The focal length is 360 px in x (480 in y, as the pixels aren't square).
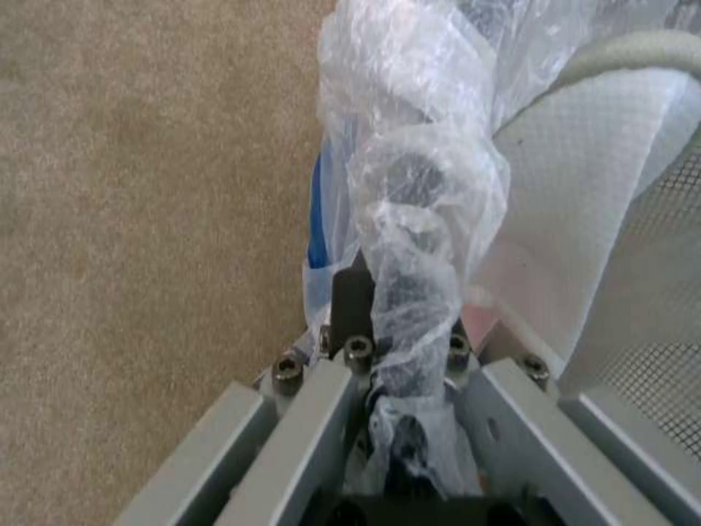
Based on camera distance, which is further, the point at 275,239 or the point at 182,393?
the point at 275,239

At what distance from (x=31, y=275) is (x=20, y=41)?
18.7 cm

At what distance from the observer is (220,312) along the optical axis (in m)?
0.35

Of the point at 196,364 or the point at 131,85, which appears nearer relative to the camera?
the point at 196,364

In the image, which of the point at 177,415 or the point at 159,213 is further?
the point at 159,213

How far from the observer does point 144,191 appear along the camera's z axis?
1.170 feet

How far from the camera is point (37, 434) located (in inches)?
11.90

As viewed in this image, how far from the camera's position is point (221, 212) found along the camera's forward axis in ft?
1.21

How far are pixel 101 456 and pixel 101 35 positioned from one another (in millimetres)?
322

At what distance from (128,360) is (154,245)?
85mm

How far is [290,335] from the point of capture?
358mm

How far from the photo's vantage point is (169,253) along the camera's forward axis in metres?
0.35

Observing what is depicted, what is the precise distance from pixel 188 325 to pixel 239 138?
158 mm

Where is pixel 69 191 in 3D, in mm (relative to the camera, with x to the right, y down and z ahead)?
(-273, -54, 342)

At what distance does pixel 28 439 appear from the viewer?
300 mm

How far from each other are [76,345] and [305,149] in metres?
0.26

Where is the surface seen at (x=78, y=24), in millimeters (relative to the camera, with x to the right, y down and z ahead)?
(-288, -193, 374)

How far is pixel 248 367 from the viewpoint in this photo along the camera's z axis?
0.34 m

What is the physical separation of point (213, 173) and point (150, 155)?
2.51 inches

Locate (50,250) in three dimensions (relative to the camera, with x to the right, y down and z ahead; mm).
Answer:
(-281, -10, 329)

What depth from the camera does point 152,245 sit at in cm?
34.8
